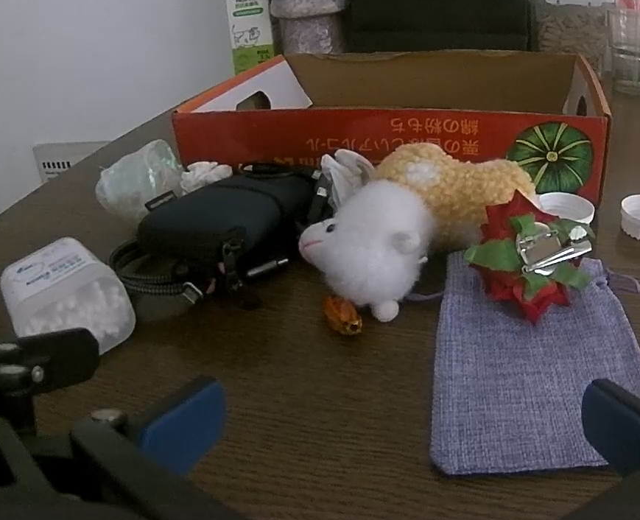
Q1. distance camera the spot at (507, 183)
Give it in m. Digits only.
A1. 0.29

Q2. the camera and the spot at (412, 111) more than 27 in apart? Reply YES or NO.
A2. NO

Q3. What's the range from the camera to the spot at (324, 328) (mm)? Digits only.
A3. 282

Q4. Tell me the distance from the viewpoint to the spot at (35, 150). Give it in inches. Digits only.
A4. 53

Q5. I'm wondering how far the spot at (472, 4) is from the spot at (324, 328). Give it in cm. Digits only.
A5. 58

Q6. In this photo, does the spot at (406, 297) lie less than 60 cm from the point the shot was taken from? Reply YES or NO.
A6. YES

